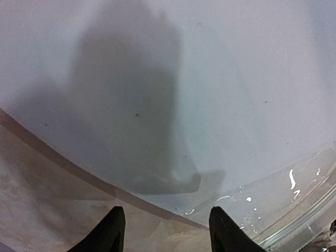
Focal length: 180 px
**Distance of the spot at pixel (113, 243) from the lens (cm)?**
7.3cm

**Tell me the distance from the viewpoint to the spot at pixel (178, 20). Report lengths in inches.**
2.4in

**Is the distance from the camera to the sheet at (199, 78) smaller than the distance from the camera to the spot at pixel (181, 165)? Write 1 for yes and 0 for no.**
1

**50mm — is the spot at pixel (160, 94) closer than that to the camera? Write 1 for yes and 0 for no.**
0

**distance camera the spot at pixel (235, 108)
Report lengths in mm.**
84mm

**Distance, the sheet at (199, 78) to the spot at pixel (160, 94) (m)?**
0.018m

